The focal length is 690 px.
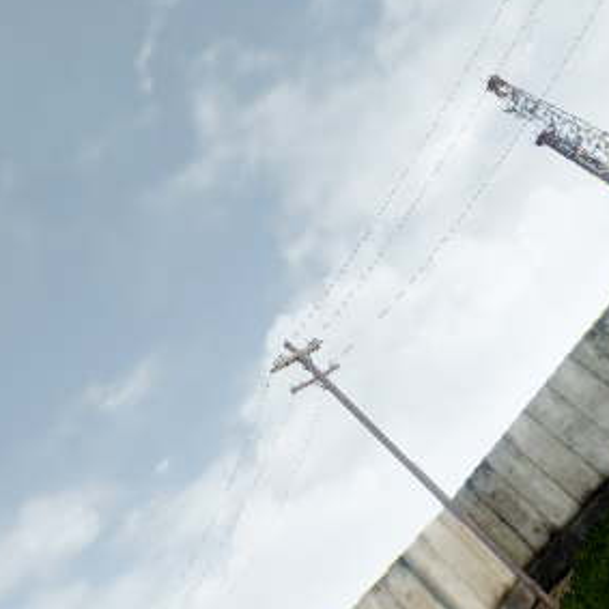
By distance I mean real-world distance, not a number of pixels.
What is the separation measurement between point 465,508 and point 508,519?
4.82 feet

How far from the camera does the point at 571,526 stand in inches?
872

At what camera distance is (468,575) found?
2280 centimetres

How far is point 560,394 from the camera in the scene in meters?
21.2

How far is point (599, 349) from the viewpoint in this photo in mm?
20055

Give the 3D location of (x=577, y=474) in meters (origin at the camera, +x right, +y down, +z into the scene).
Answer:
(8.06, 4.77, 21.57)

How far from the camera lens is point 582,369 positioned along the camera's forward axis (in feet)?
67.4

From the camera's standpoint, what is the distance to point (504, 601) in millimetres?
22665

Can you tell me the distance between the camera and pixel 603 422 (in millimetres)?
20619

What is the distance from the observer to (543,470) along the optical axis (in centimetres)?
2222

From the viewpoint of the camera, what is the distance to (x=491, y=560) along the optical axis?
77.7ft

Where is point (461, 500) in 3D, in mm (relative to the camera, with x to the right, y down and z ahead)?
(5215, 6237, 24369)

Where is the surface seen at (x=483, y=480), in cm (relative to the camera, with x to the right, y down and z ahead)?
(578, 545, 2365)
